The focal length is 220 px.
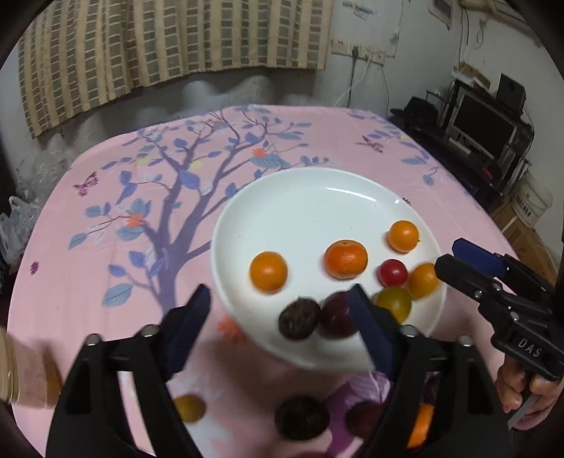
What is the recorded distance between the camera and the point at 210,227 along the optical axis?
0.826 ft

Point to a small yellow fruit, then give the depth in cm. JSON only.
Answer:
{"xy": [189, 408], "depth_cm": 11.3}

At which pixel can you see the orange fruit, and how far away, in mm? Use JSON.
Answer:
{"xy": [423, 280], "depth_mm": 168}

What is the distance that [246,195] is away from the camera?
0.25 m

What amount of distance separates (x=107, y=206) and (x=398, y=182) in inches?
19.35

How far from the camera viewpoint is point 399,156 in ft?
1.32

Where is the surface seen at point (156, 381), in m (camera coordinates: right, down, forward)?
(-0.036, 0.044, 0.045)

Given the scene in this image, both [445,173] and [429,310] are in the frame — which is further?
[445,173]

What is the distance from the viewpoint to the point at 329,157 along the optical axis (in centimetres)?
37.2

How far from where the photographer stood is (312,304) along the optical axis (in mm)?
163

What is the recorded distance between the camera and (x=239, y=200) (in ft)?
0.79

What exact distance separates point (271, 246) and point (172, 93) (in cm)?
88.3

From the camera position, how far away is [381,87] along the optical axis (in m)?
0.92

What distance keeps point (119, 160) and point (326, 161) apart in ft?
1.35

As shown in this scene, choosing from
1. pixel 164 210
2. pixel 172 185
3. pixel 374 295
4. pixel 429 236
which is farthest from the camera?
pixel 172 185

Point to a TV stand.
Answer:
(483, 167)

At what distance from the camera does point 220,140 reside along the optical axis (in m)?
0.38

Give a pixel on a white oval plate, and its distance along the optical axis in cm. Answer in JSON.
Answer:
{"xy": [310, 211], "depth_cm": 27.1}

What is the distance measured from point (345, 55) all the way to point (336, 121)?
2.182 feet

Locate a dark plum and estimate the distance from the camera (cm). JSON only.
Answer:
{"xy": [337, 314], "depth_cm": 15.2}

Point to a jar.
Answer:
(21, 373)

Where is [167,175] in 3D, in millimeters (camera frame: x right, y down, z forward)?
(-181, -92, 311)

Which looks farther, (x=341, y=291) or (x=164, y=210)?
(x=164, y=210)
